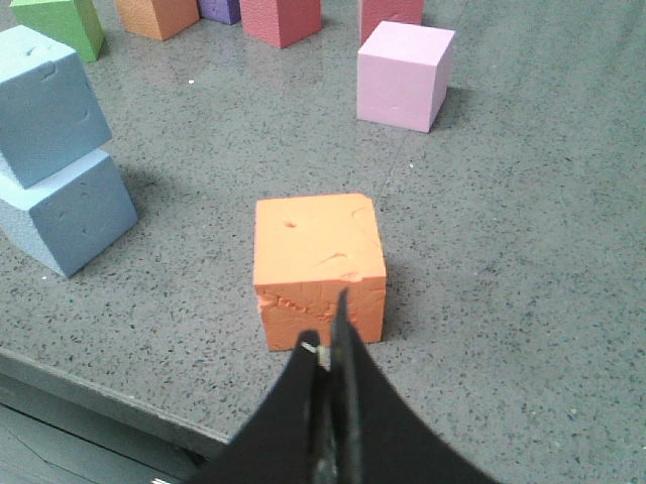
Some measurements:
the spot at pixel 51,103 distance from viewpoint: 273 millimeters.
depth order the spot at pixel 334,125 vs the spot at pixel 534,415 - farther: The spot at pixel 334,125.
farther one between the spot at pixel 427,73 and the spot at pixel 16,314: The spot at pixel 427,73.
farther from lens, the spot at pixel 139,259 or the spot at pixel 339,168: The spot at pixel 339,168.
